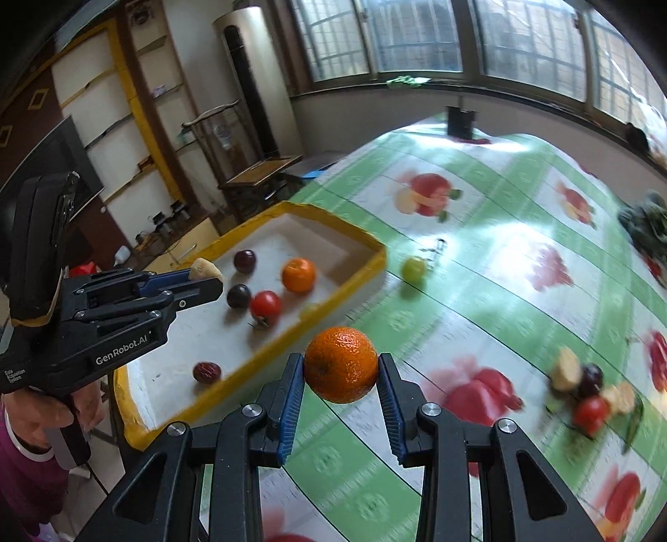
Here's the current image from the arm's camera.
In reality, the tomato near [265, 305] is 0.031 metres wide.
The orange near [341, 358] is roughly 0.033 metres across.
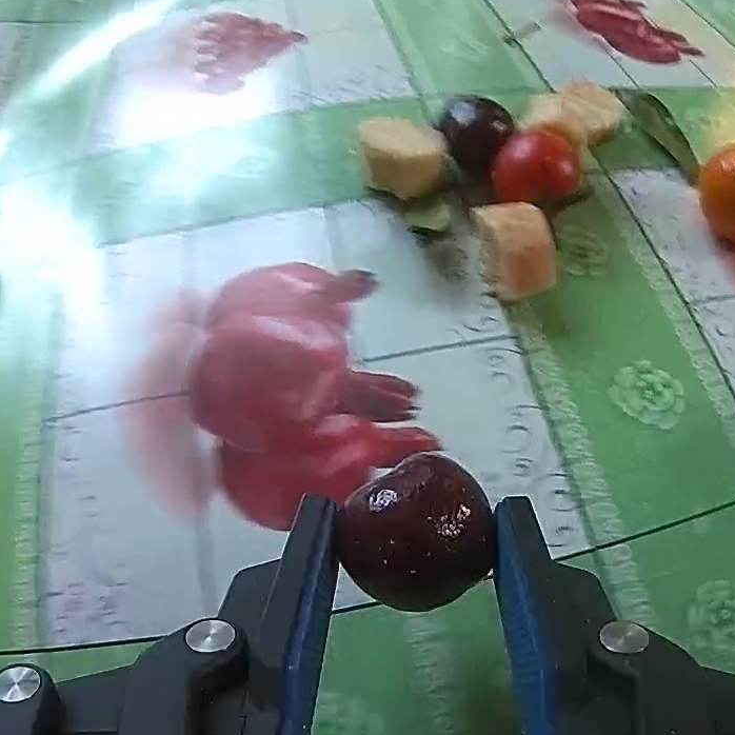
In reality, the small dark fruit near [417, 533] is 0.029 metres wide.
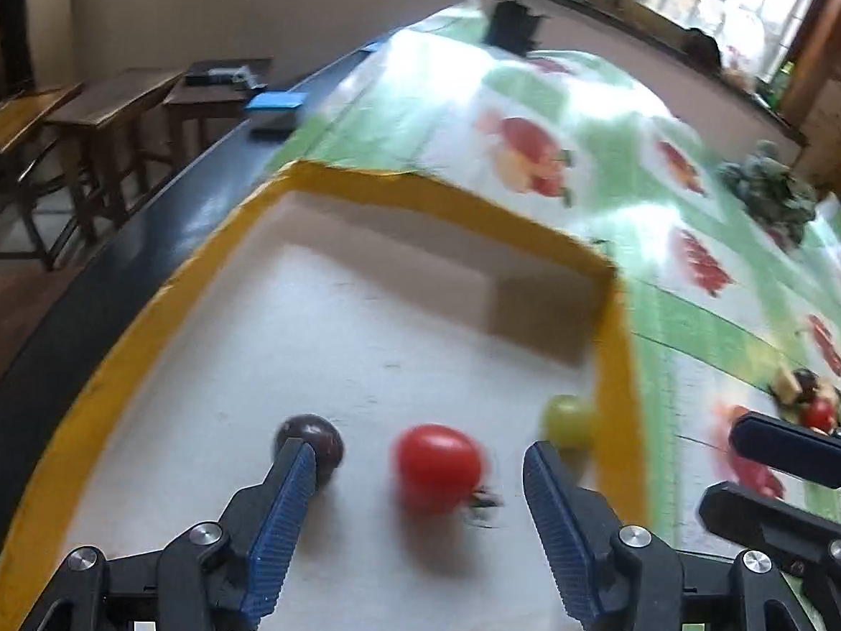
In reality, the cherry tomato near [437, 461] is 0.030 metres wide.
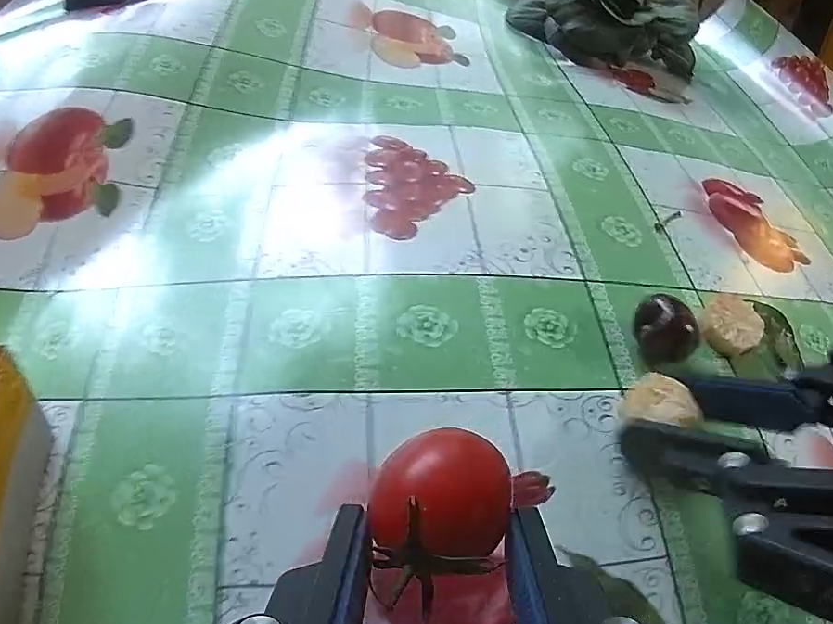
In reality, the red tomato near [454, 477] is 0.028 metres wide.
